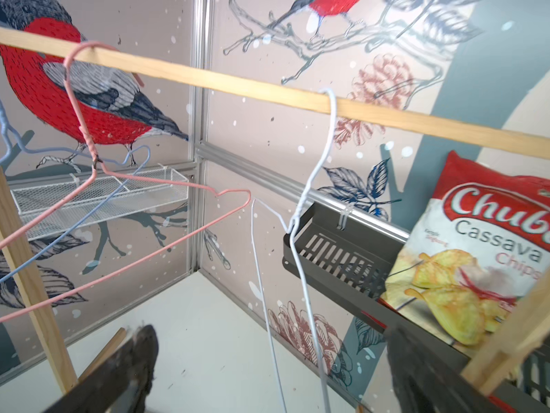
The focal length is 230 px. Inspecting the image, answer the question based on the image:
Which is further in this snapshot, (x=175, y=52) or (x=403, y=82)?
(x=175, y=52)

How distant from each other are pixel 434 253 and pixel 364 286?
0.113 metres

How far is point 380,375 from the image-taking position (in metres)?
0.559

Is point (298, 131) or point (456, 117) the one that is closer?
point (456, 117)

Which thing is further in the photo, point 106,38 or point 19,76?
point 106,38

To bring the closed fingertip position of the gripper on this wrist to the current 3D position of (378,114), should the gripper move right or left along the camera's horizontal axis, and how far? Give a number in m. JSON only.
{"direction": "right", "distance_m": 0.076}

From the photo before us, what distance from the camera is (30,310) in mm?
340

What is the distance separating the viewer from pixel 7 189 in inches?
11.11

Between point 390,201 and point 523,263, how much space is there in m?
0.203

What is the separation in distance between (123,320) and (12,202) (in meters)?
0.440

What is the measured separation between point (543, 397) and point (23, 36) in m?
0.651

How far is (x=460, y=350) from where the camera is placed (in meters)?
0.279

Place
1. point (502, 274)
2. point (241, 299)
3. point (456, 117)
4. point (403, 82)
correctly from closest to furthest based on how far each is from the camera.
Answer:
point (502, 274) < point (456, 117) < point (403, 82) < point (241, 299)

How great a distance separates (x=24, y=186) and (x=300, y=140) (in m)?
0.530

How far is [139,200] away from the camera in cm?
53.9

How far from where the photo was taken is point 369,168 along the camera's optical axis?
0.462m

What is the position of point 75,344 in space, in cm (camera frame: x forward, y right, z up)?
(54.0, -47.4, -30.4)

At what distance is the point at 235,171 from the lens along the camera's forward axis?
590mm

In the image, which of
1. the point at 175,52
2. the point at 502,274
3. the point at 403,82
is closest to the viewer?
the point at 502,274

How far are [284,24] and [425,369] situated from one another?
22.19 inches

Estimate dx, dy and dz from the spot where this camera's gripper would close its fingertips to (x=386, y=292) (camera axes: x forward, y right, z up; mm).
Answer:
(252, 166, -69)

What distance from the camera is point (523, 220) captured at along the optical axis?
0.292 meters

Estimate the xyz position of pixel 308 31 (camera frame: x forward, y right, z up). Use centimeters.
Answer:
(45.4, 6.5, 32.1)

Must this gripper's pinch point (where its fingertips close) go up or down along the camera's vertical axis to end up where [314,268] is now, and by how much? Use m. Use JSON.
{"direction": "down", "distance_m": 0.043}

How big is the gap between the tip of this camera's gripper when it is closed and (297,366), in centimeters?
61.4

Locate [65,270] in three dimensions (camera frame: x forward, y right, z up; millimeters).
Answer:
(536, -495, -141)

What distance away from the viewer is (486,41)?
0.323 meters
